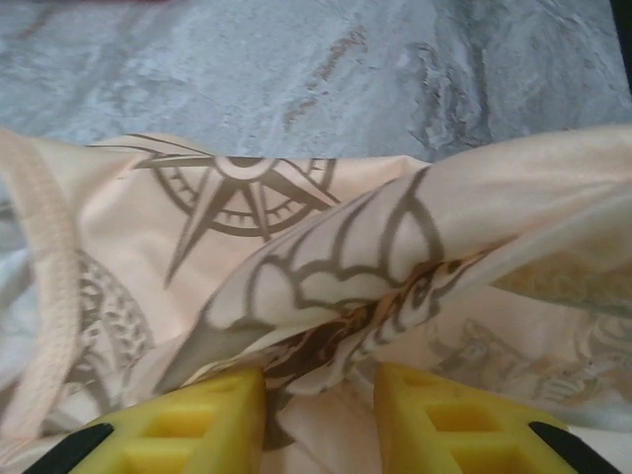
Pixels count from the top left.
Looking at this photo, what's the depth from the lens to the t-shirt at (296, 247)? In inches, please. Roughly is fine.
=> Approx. 3 inches
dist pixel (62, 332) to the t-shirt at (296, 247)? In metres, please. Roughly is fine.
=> Approx. 0.10 metres
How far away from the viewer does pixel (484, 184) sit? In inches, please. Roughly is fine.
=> Approx. 3 inches
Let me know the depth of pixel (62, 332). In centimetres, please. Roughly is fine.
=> Approx. 13 centimetres
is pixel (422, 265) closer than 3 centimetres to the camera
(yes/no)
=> No
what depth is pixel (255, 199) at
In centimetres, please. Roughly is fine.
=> Approx. 15 centimetres
